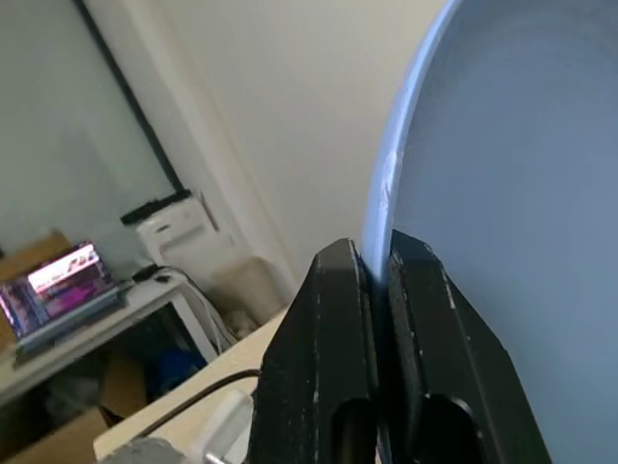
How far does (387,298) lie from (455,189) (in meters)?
0.052

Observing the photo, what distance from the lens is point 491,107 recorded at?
0.126 m

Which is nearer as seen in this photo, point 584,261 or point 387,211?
point 387,211

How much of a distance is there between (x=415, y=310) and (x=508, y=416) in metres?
0.018

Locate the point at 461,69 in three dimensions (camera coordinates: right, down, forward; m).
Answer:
(0.037, -0.040, 0.115)

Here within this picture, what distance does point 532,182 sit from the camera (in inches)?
5.34

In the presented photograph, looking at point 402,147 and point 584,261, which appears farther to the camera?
point 584,261

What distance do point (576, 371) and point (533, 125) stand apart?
0.252 feet

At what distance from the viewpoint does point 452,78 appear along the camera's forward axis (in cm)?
11.4

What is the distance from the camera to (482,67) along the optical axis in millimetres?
121

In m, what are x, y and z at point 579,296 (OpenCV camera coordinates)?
(0.084, 0.020, 0.146)

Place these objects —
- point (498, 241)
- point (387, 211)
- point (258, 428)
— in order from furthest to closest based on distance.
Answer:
1. point (498, 241)
2. point (387, 211)
3. point (258, 428)

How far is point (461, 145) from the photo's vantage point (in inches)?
4.76

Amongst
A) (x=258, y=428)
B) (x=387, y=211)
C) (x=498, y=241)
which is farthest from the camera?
(x=498, y=241)

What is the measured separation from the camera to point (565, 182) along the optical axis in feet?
0.467

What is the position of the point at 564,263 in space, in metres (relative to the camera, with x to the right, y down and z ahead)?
(0.077, 0.009, 0.141)

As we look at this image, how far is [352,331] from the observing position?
0.067 meters

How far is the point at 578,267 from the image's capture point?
0.477 feet

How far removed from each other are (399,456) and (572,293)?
103mm

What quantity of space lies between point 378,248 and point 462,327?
0.78 inches

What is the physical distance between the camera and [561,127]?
0.465 ft

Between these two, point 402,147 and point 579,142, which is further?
point 579,142

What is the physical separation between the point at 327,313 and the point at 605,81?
0.135m
